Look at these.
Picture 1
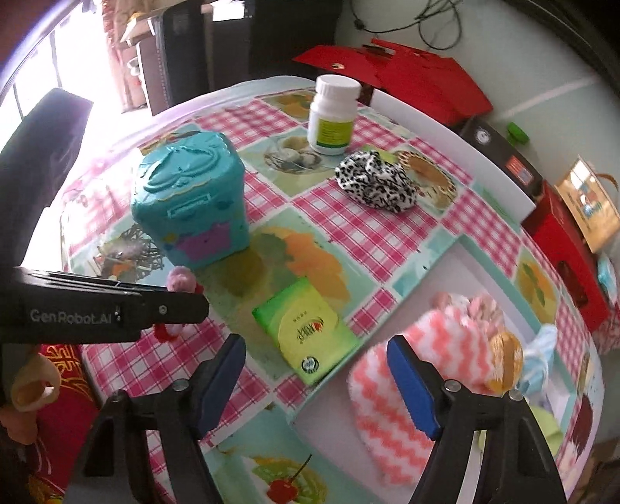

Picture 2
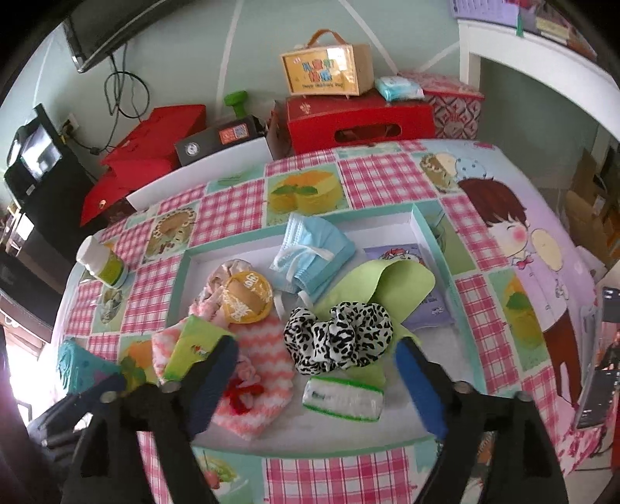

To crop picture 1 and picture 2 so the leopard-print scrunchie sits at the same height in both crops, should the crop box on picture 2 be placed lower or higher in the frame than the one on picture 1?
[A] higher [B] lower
B
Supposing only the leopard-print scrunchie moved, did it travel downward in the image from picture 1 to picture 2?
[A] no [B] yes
B
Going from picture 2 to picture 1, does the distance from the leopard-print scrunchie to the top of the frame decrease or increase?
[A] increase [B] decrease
B
